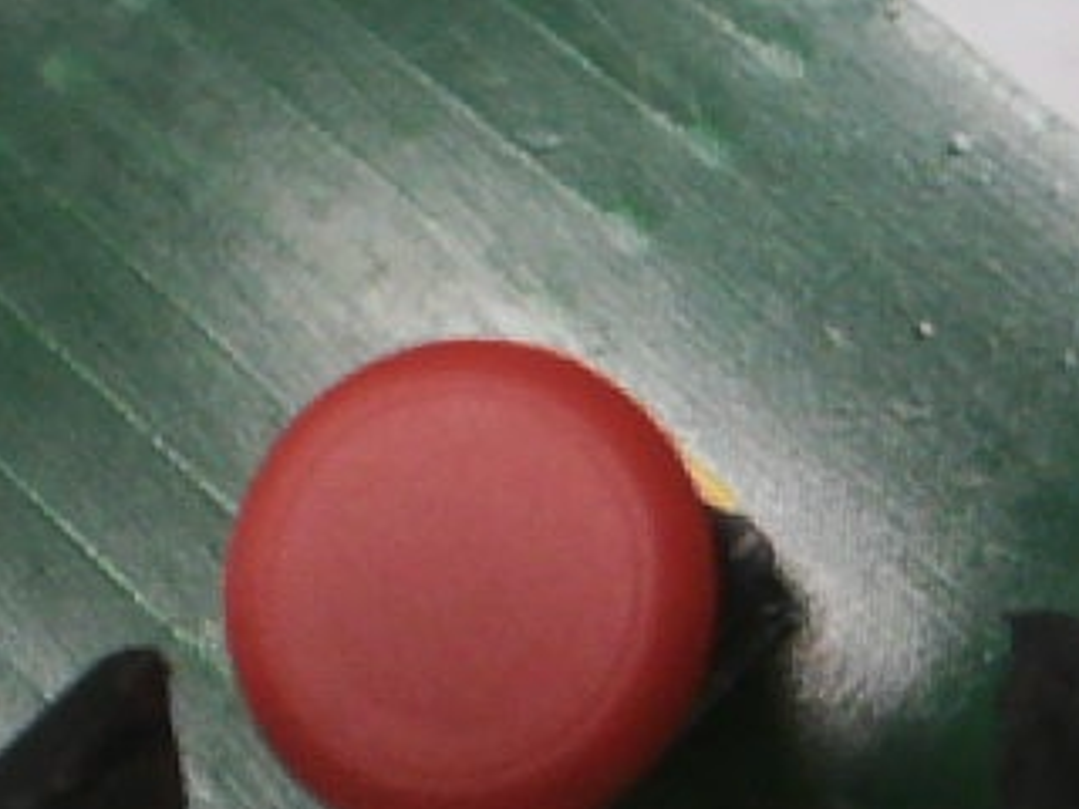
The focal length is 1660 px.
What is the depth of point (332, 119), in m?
0.218
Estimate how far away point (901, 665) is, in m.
0.189
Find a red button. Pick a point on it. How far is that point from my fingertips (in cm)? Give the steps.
Where the fingertips would meet: pixel (615, 764), depth ≈ 11.7 cm
Red button: pixel (473, 564), depth ≈ 13.2 cm
Forward = object depth - fingertip depth = 13.2 - 11.7 = 1.5 cm
Right of the fingertips ≈ -1.1 cm
Down from the fingertips ≈ -1.2 cm
Total distance = √(forward² + right² + down²) = √(1.5² + (-1.1)² + (-1.2)²) = 2.2 cm
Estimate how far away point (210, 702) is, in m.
0.200
